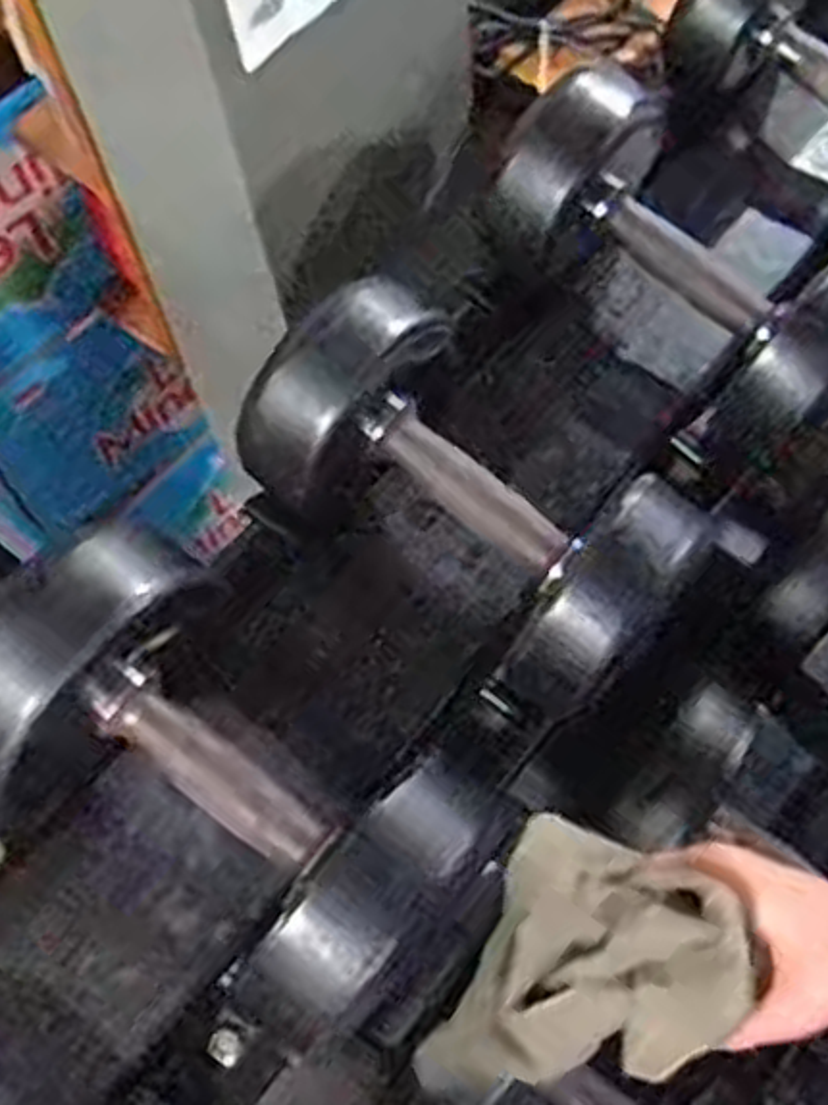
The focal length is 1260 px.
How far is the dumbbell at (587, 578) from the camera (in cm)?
71.4
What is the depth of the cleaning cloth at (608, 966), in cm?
56.2
